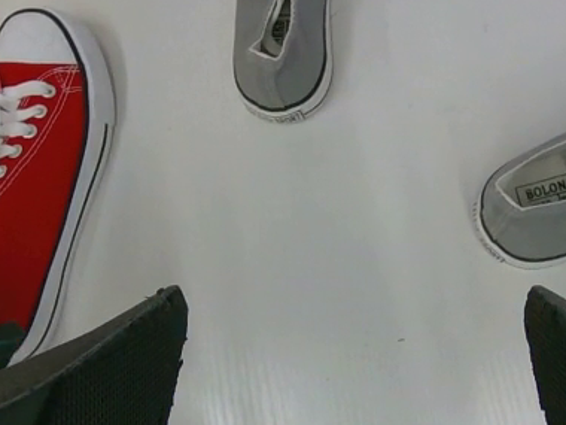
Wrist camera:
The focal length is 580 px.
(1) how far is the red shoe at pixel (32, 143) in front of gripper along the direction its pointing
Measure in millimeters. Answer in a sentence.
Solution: The red shoe at pixel (32, 143) is 193 millimetres ahead.
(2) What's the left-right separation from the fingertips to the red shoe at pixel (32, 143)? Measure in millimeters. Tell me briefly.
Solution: Just about 202 millimetres to the left.
